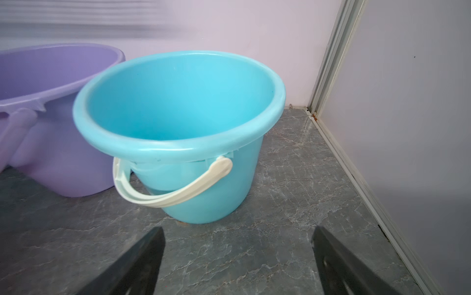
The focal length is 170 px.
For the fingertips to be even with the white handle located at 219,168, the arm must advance 4.8cm.
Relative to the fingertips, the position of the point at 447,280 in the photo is lower.
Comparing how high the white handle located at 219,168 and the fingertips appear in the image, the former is higher.
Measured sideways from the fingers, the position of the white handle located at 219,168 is 1.8cm to the left.
